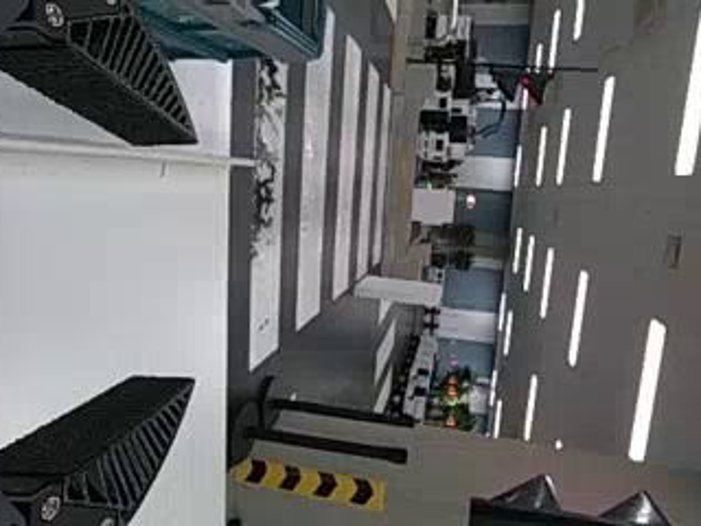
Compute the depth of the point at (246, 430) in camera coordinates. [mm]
2491 mm

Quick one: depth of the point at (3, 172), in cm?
31.9 cm

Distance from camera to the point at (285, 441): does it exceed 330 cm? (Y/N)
N

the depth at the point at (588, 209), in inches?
240.7 in

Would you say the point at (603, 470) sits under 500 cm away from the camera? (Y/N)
Y

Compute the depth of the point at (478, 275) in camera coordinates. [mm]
14345 mm

